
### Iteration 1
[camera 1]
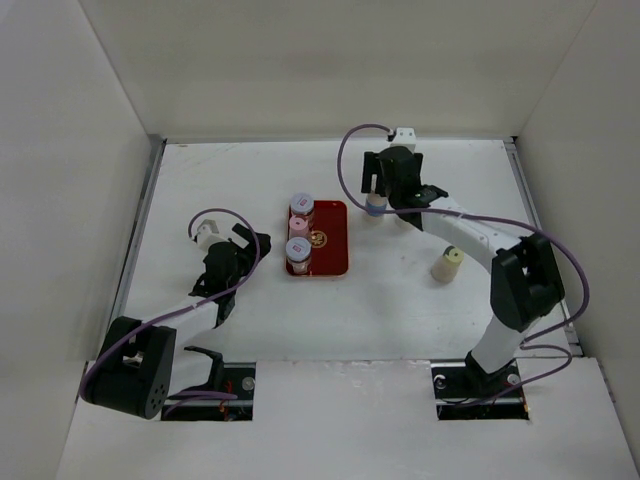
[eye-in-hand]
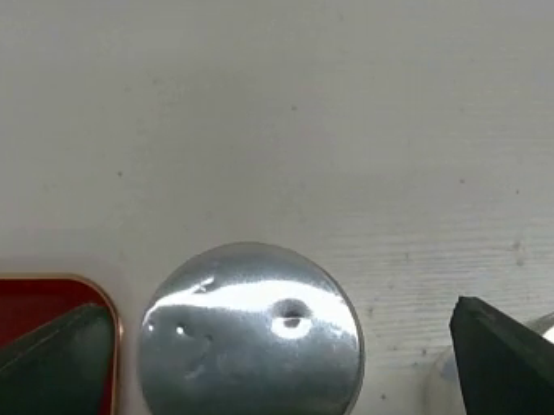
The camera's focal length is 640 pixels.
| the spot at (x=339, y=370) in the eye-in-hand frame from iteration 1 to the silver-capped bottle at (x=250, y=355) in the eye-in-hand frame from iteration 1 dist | 1 inch |

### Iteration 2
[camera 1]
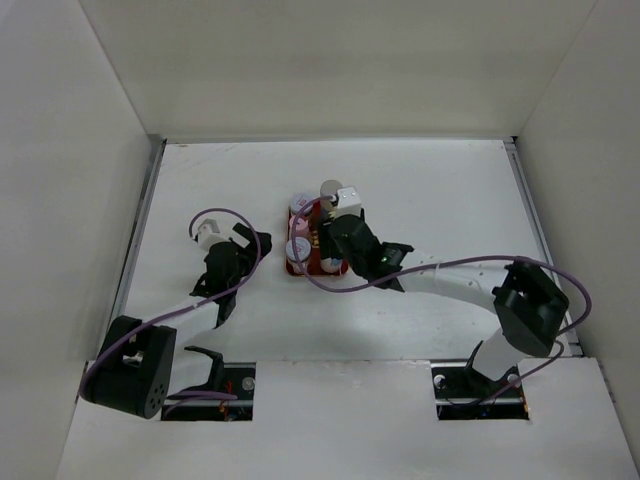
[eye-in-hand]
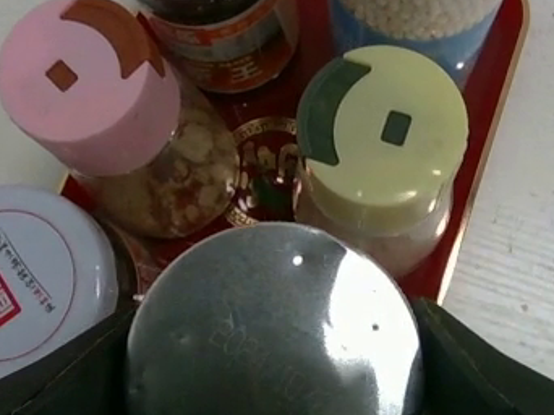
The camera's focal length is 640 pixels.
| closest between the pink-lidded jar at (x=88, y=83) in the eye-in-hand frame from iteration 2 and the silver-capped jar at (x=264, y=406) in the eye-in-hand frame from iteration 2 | The silver-capped jar |
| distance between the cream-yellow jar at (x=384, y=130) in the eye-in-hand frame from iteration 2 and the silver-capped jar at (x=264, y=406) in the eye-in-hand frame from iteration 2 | 4 inches |
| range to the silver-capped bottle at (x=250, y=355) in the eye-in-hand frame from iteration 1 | 6 inches |
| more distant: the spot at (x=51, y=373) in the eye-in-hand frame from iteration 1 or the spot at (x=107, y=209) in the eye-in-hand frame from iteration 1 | The spot at (x=107, y=209) in the eye-in-hand frame from iteration 1 |
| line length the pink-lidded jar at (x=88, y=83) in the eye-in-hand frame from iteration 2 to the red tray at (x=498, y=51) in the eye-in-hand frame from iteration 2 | 7 inches |
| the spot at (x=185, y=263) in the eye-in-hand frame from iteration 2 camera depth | 5 inches |
